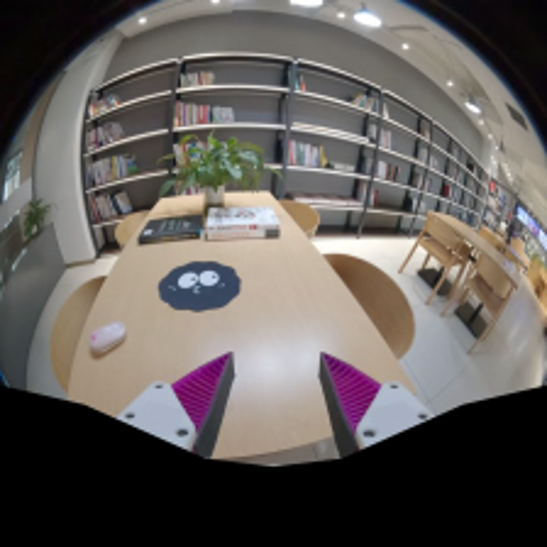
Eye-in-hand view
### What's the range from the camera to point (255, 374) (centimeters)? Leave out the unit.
34.5

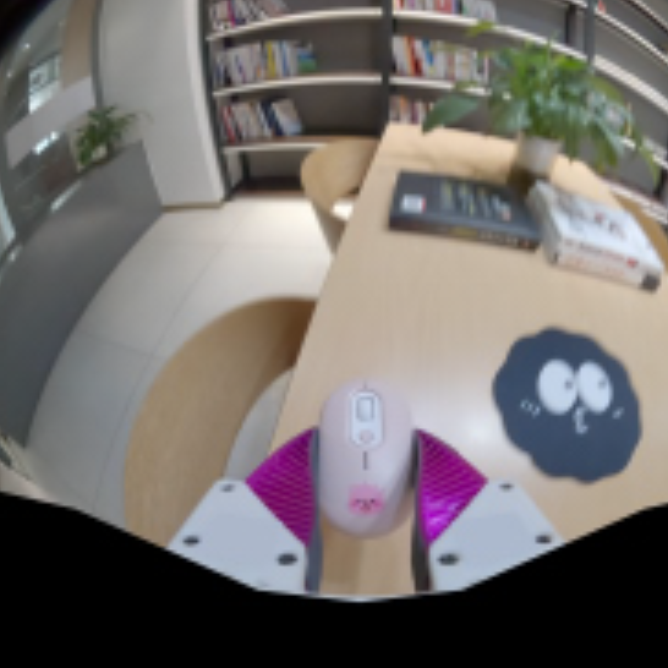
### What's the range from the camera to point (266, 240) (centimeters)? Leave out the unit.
182.6

